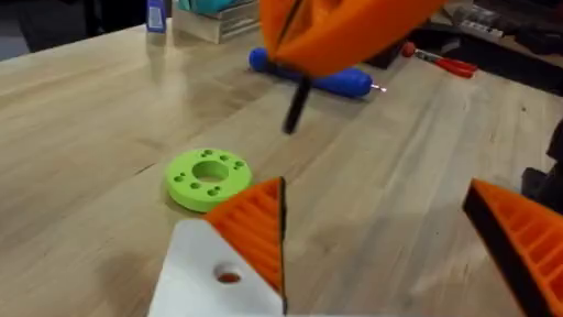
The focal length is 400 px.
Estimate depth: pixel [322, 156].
It's 20.2 inches away.
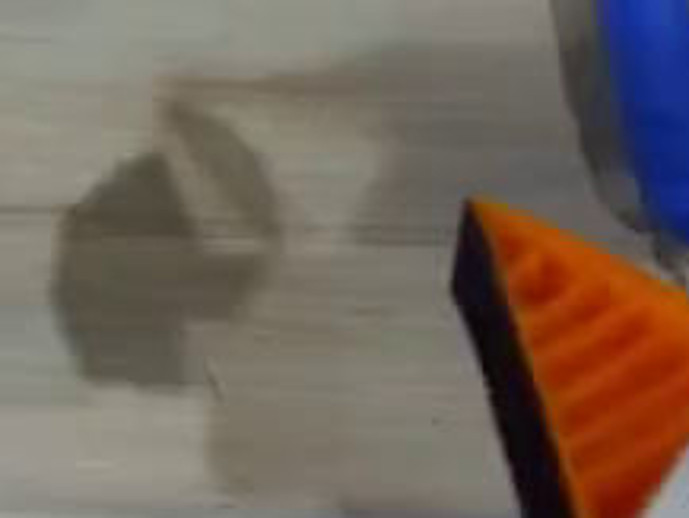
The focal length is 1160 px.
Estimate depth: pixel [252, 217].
It's 14.5 inches away.
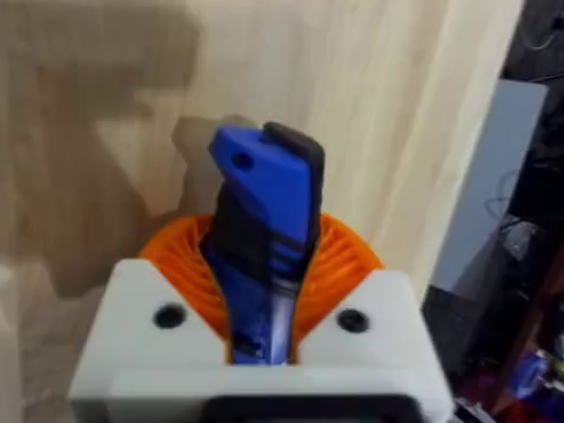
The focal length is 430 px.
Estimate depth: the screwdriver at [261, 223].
It's 6.6 inches away.
